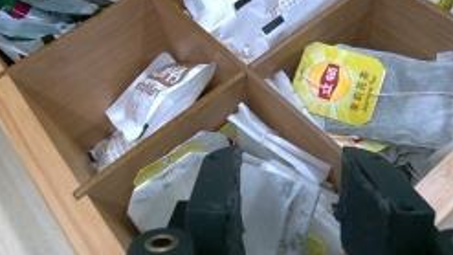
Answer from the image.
2 in: is the yellow label at pixel x=338, y=77 wider than that? Write 1 for yes and 0 for no. -> 0
The yellow label at pixel x=338, y=77 is how far from the camera in inches? -> The yellow label at pixel x=338, y=77 sits about 6.0 in away.
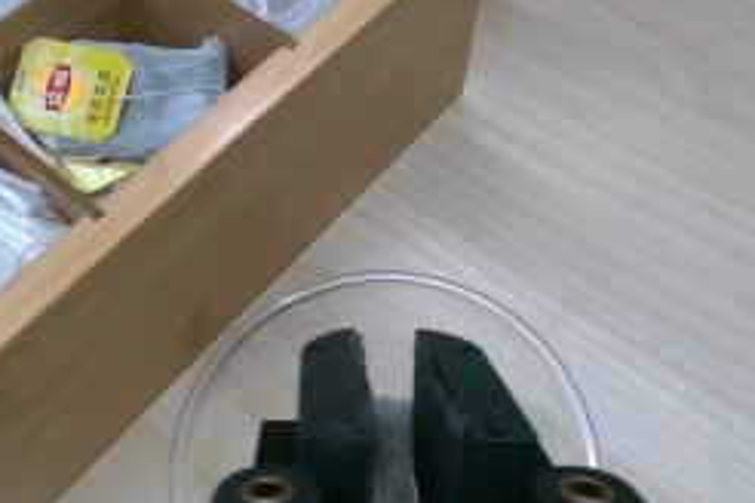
The tea bag at pixel x=182, y=75 is how far from the camera in inches? -> The tea bag at pixel x=182, y=75 sits about 7.5 in away.
